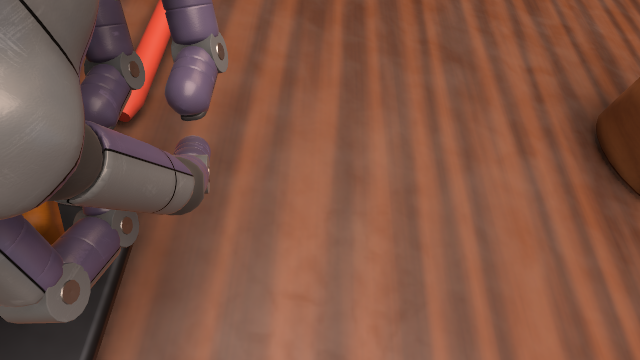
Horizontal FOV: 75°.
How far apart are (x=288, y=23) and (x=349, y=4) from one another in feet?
0.338

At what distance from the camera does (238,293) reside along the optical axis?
0.289 metres

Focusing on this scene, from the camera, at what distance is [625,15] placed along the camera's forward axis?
0.744 meters

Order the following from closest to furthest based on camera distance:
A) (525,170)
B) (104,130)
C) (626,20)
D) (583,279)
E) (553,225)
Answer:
(104,130) < (583,279) < (553,225) < (525,170) < (626,20)

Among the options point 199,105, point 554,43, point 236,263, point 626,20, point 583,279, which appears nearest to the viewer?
point 199,105

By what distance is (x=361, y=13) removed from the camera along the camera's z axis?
53.1 centimetres

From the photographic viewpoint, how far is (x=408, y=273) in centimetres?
33.2

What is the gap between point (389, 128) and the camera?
1.386 ft

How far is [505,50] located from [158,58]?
446 mm

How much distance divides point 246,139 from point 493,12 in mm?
464

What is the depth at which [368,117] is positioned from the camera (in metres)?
0.424

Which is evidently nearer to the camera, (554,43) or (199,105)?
(199,105)

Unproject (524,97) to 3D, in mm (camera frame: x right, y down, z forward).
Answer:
(252, -102, 515)

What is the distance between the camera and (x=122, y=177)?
0.117 m

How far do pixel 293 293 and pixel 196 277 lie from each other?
6.9 centimetres

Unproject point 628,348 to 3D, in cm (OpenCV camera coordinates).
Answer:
(25.4, 13.9, 34.4)

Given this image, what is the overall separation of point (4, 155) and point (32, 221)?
10.4cm

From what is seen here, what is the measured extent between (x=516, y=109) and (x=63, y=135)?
505 mm

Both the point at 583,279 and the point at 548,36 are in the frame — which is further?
the point at 548,36

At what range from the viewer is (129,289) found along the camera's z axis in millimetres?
273

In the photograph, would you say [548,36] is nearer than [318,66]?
No

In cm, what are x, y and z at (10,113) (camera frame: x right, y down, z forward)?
(-5.9, -1.3, 7.9)

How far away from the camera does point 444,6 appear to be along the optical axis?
23.46 inches
